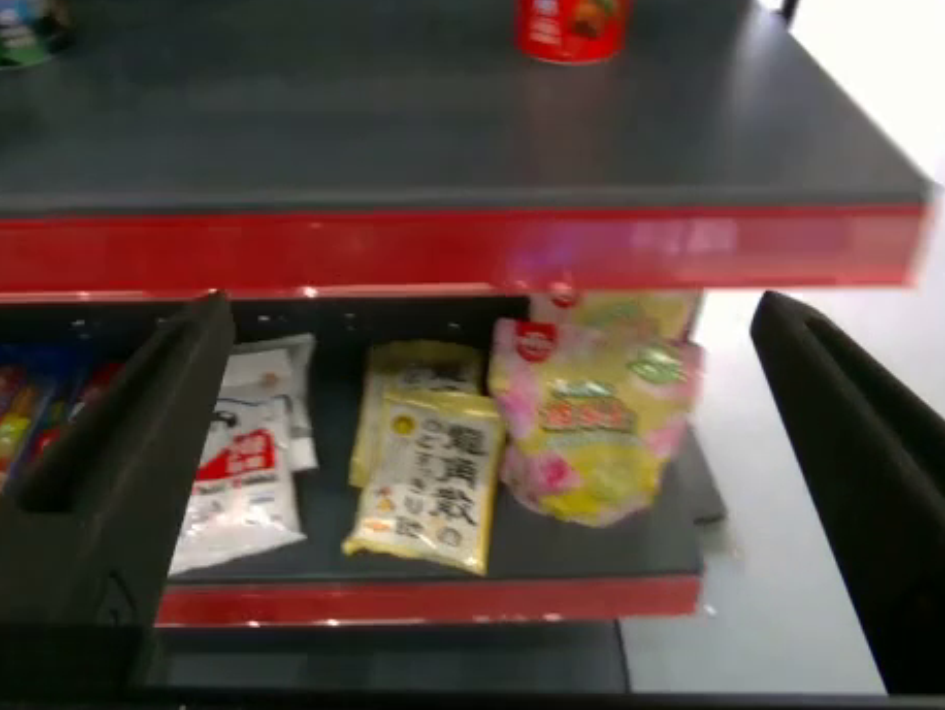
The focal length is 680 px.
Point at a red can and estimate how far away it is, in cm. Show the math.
Position in the image: (576, 9)
Endpoints: (516, 15), (628, 15)
Apparent size = 628 - 516 = 112 px
Real size ≈ 6.7 cm
Distance from the camera = focal length * real size / apparent size = 680 * 6.7 / 112 = 40.7 cm
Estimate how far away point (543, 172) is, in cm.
33.0
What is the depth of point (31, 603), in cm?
6.6
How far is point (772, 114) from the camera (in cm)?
37.3
